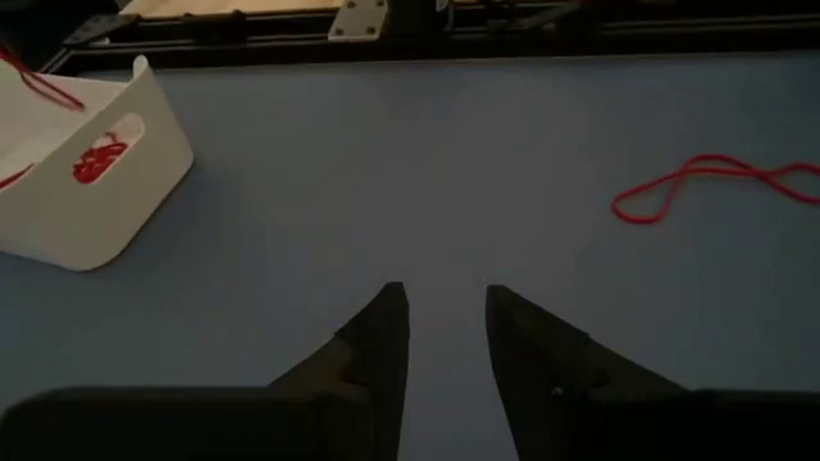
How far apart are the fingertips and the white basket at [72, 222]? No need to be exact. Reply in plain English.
254 millimeters, roughly.
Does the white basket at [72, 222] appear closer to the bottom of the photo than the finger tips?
No.
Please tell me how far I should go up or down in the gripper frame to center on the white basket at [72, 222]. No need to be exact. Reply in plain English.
Move the gripper 21 millimeters down.
